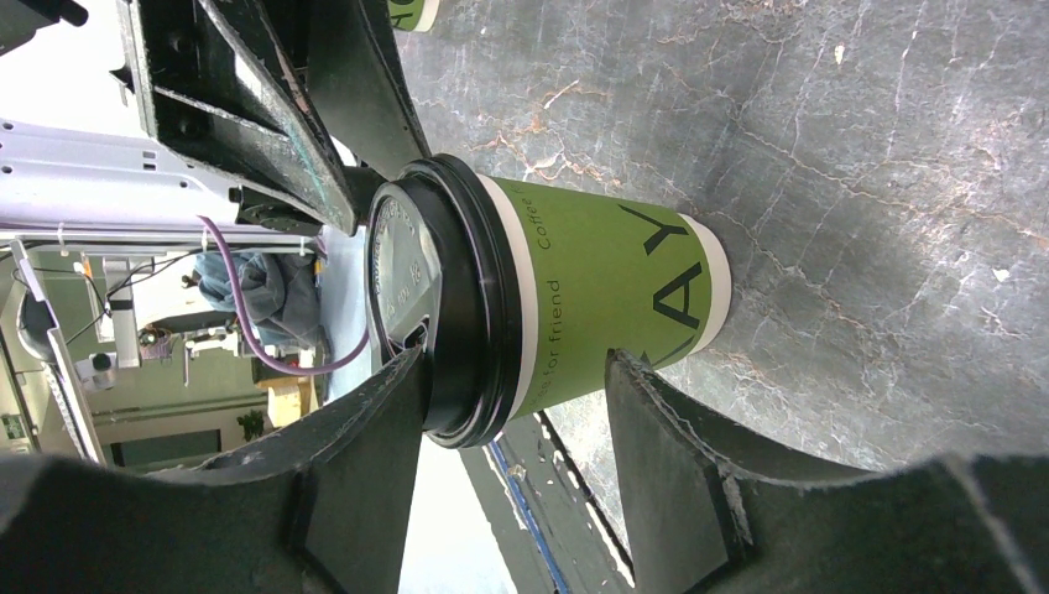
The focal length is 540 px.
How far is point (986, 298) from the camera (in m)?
0.14
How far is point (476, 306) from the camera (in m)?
0.14
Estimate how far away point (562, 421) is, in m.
0.31
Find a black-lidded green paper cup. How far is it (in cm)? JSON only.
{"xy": [544, 275], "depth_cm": 14.7}
